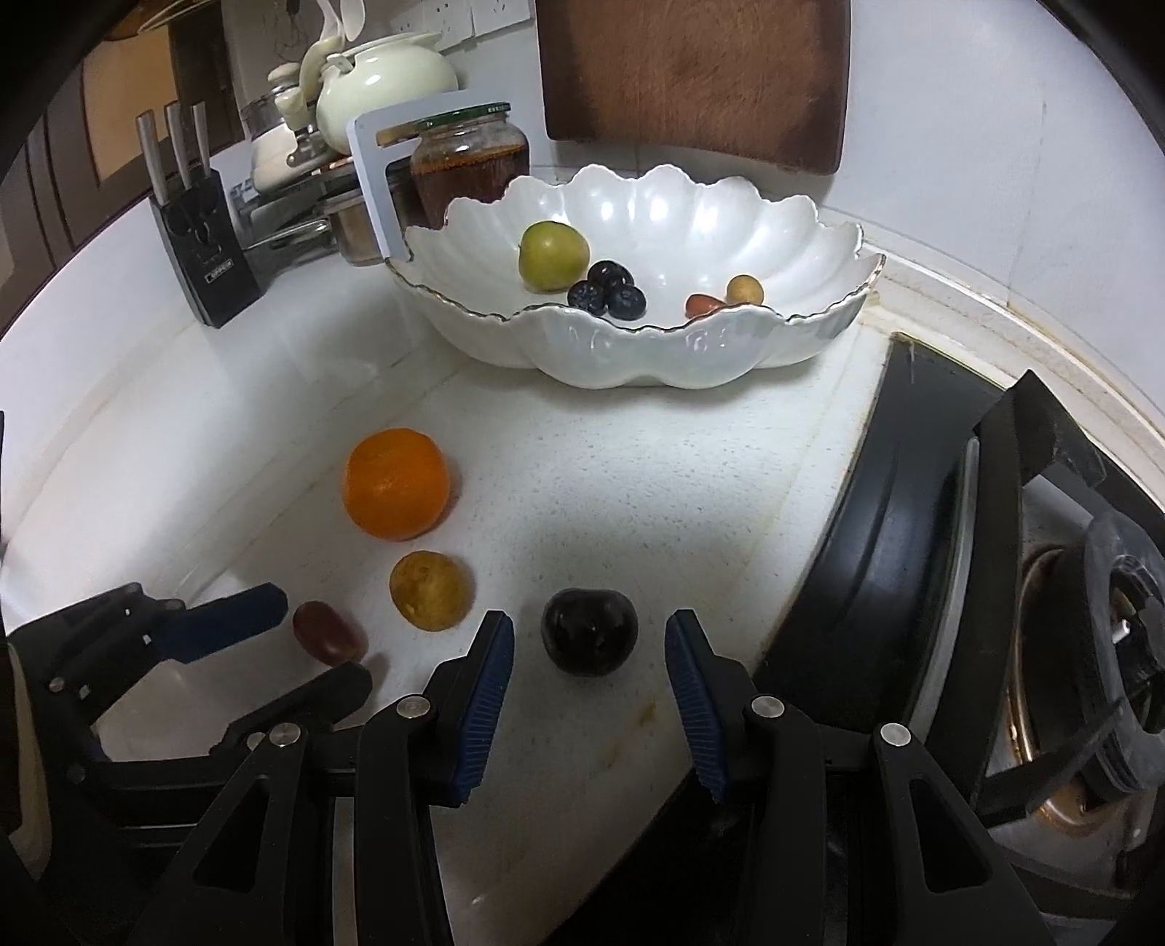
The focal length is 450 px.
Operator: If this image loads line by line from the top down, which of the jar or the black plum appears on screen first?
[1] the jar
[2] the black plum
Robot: 1
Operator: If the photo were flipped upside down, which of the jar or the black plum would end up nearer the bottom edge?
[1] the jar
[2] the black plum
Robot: 1
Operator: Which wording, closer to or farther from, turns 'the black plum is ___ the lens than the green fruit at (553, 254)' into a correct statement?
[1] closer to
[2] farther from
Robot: 1
